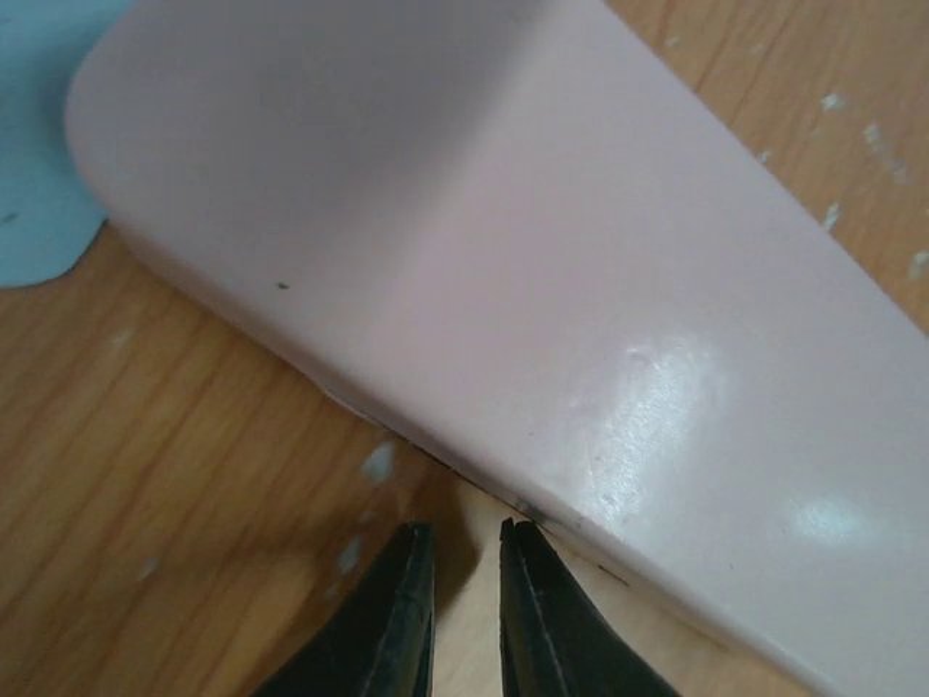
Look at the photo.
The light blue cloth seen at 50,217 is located 3 in from the end effector's fingertips.
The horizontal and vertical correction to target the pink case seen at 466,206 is 0 in to the left and 2 in up.
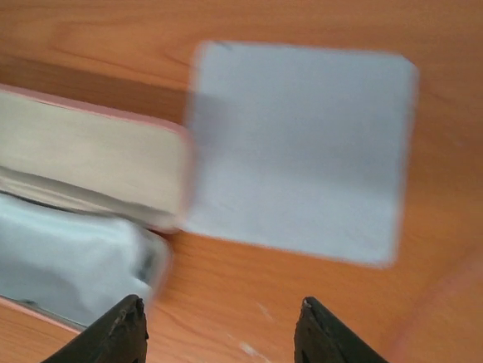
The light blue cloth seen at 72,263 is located 6 in from the end effector's fingertips.
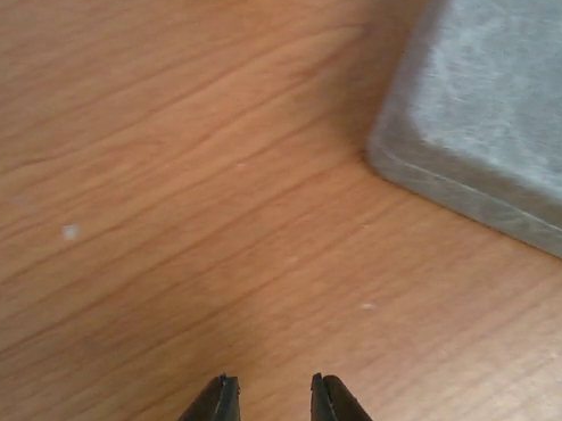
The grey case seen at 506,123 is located 3 in from the end effector's fingertips.
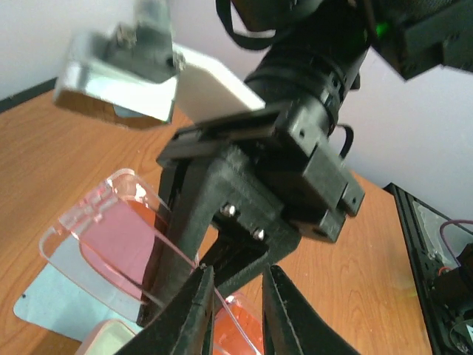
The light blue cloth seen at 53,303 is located 10 in from the end effector's fingertips.
